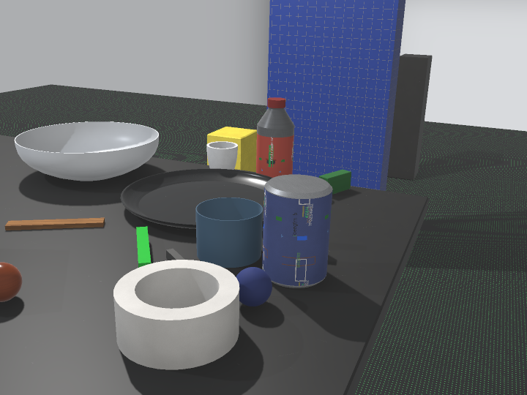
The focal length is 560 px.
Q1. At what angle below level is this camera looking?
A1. 19°.

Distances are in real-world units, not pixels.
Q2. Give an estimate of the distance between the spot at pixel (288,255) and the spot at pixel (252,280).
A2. 0.060 metres.

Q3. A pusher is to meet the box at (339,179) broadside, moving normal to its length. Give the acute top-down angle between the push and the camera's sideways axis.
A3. 46°.

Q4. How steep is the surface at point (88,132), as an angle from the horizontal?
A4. 73°.

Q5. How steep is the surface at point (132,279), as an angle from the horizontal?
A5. 0°.

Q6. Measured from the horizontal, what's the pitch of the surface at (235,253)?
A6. 89°.

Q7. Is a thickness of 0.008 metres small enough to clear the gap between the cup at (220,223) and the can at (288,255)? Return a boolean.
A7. True

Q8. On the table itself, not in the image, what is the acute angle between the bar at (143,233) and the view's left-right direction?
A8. 77°.

